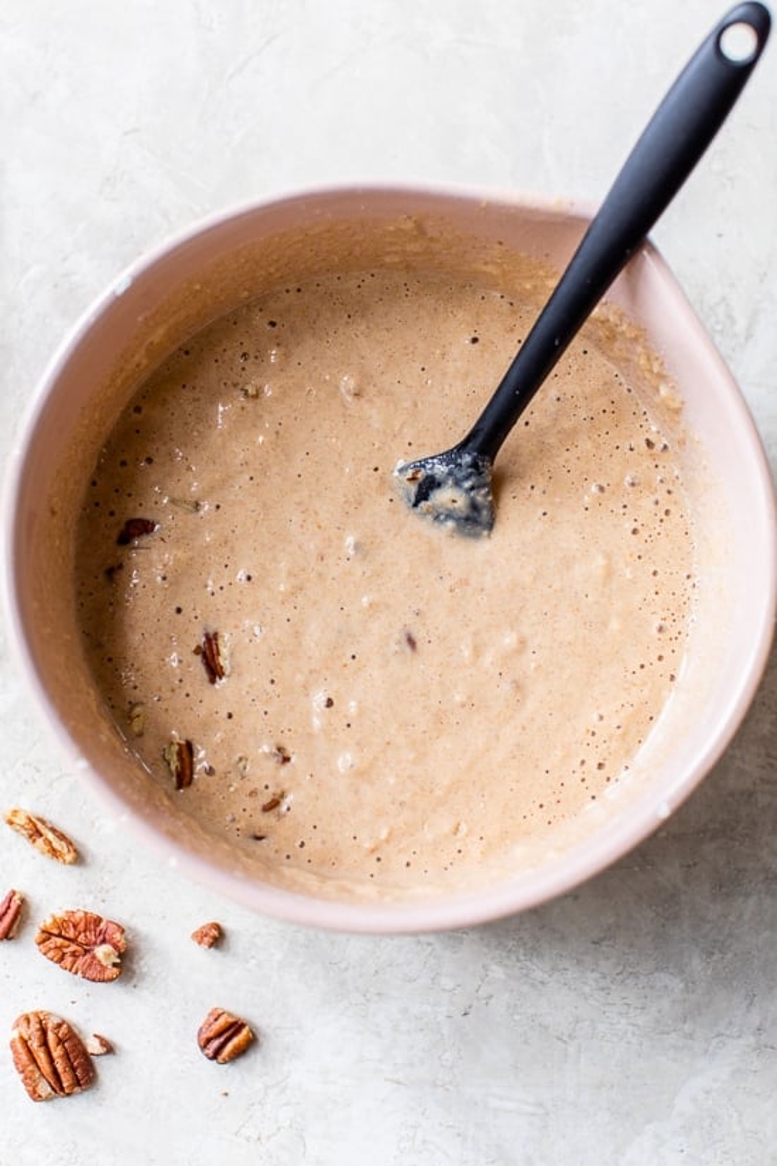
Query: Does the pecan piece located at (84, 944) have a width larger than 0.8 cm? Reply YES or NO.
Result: YES
